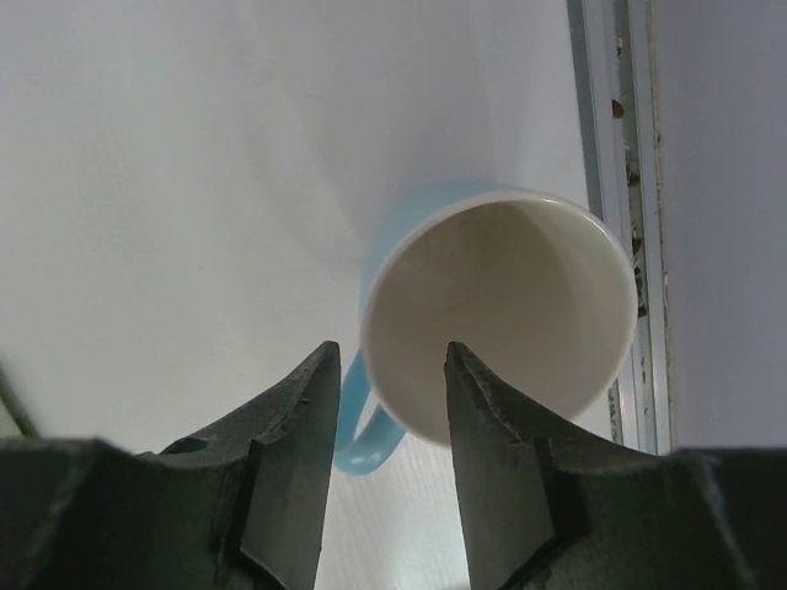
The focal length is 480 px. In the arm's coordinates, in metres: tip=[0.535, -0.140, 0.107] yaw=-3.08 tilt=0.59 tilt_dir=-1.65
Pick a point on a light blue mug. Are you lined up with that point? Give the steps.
Light blue mug: pixel (501, 269)
Where the gripper would land: (391, 349)
Gap right in the image: about 0.056 m
Gap up in the image: about 0.006 m
Image right, in the arm's axes = (cos(yaw), sin(yaw)) = (cos(-3.08), sin(-3.08)) = (-0.998, -0.062)
Image up, in the arm's axes = (-sin(yaw), cos(yaw)) = (0.062, -0.998)
Move = gap right * image right + gap up * image up = 0.056 * (-0.998, -0.062) + 0.006 * (0.062, -0.998) = (-0.056, -0.009) m
Target = tip + move = (0.535, -0.140) + (-0.056, -0.009) = (0.479, -0.149) m
Distance to move = sqrt((-0.056)^2 + (-0.009)^2) = 0.057 m
Lined up (within 0.02 m)? 0.057 >= 0.02, so no
